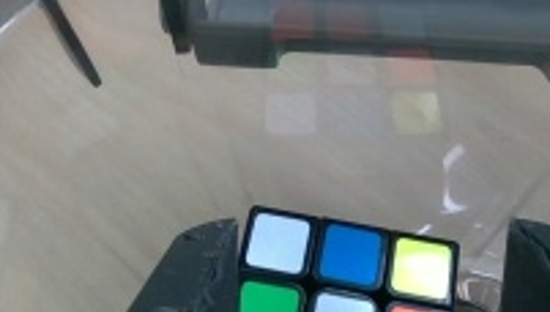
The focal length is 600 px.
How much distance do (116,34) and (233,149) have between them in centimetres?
5.0

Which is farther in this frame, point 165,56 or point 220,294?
point 165,56

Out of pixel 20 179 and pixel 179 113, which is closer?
pixel 20 179

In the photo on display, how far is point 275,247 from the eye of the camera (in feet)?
0.478

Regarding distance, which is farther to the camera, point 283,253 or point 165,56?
point 283,253

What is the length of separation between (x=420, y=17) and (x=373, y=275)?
63 millimetres

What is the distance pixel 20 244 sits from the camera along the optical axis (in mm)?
113

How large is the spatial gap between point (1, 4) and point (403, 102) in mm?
83

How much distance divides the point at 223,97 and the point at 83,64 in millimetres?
32

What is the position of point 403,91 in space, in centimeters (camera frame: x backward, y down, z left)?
(-13.5, -1.4, -2.9)

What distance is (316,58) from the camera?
0.125 metres

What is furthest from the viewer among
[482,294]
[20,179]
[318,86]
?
[482,294]

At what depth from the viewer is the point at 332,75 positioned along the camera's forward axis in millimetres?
130

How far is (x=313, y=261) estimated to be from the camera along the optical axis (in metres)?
0.146

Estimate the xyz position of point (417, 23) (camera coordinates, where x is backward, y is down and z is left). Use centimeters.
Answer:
(-11.5, -2.5, -2.7)

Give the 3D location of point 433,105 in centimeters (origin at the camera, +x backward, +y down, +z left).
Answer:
(-13.9, -1.2, -3.7)

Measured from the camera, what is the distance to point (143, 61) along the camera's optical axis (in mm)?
121

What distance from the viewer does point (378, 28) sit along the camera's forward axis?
0.383 ft

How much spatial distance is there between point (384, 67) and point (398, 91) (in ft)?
0.034

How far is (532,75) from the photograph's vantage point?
0.400 feet

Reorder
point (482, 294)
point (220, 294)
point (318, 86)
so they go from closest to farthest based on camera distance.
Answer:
point (220, 294) → point (318, 86) → point (482, 294)

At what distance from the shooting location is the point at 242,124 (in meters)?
0.146
